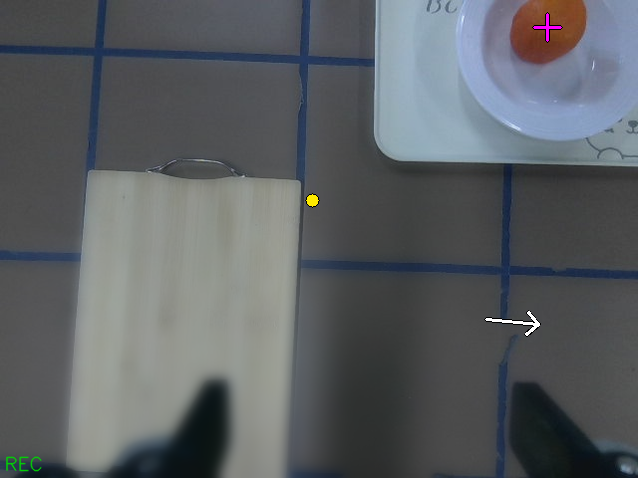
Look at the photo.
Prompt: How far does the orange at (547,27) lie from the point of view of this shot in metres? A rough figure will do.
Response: About 0.48 metres

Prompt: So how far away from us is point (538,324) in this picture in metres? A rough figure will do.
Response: About 0.53 metres

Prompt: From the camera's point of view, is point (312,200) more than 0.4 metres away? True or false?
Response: True

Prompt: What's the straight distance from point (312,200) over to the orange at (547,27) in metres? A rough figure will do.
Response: About 0.31 metres

